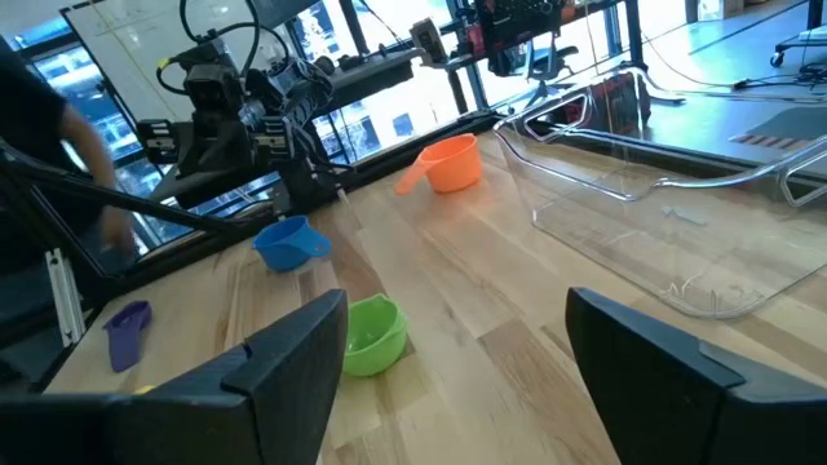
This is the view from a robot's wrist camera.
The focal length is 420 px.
Give the horizontal offset in the image from the fingertips to the green cup.
left by 4.8 cm
how far away is the green cup from the camera in this shot
36.0 cm
